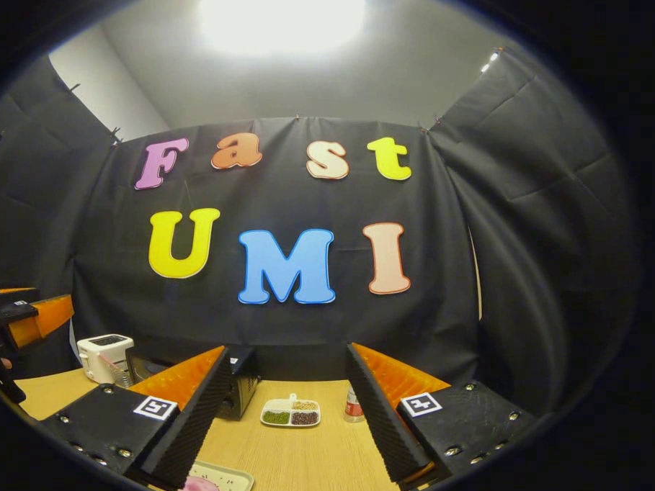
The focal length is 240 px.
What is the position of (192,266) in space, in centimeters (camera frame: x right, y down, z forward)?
(-46.1, 8.2, 68.6)

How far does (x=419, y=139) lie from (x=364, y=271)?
89.9cm

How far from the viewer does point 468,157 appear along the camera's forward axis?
2.779ft

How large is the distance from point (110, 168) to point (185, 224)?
684mm

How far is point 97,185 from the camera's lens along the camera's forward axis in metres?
0.664

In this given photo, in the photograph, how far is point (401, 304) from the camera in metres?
0.773

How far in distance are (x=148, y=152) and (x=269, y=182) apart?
0.667m

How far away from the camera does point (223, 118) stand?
204.7 centimetres

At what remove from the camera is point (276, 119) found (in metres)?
0.977

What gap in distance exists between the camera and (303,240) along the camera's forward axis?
2.560ft

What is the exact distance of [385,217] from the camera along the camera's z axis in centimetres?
86.8

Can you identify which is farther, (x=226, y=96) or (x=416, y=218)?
(x=226, y=96)

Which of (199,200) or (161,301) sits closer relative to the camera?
(161,301)

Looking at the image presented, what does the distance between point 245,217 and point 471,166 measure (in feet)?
3.290

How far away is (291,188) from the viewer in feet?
2.755

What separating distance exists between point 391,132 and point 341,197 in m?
0.601

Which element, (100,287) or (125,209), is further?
(125,209)

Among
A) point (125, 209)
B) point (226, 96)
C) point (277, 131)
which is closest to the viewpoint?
point (125, 209)

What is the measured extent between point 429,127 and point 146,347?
1835mm

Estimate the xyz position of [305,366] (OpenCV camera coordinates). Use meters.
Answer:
(-0.059, 0.465, 0.682)

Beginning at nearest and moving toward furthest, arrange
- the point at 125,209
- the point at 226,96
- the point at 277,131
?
the point at 125,209 < the point at 277,131 < the point at 226,96

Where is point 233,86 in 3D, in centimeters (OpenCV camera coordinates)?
(-83.3, -185.3, 163.1)

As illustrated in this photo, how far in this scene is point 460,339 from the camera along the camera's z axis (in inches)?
29.13
